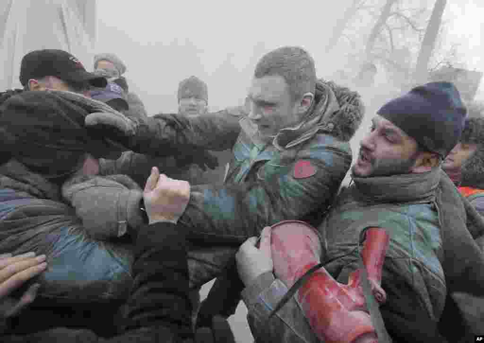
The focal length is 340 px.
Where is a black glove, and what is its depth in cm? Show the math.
Position in the image: (198, 160)
Opposite edges: (175, 158), (218, 160)
Size in pixels = √((218 - 175)² + (160 - 158)²) = 43 px
Real size ≈ 15.2 cm
Depth = focal length × real size / size in pixels = 340 × 15.2 / 43 = 120.2 cm
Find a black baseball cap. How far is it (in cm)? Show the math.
Position in the image: (56, 67)
Opposite edges: (21, 61), (105, 79)
Size in pixels = √((105 - 21)² + (79 - 61)²) = 86 px
Real size ≈ 27.3 cm
Depth = focal length × real size / size in pixels = 340 × 27.3 / 86 = 107.9 cm
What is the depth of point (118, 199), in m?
0.812
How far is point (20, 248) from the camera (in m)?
0.778
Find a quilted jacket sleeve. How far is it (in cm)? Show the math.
Position in the image: (185, 133)
Opposite edges: (129, 139), (239, 127)
Size in pixels = √((239 - 129)² + (139 - 127)²) = 111 px
Real size ≈ 35.4 cm
Depth = focal length × real size / size in pixels = 340 × 35.4 / 111 = 108.4 cm
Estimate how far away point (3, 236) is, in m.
0.773
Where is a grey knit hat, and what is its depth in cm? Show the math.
Position in the image: (111, 60)
Opposite edges: (95, 56), (125, 66)
Size in pixels = √((125 - 95)² + (66 - 56)²) = 32 px
Real size ≈ 20.9 cm
Depth = focal length × real size / size in pixels = 340 × 20.9 / 32 = 222.1 cm
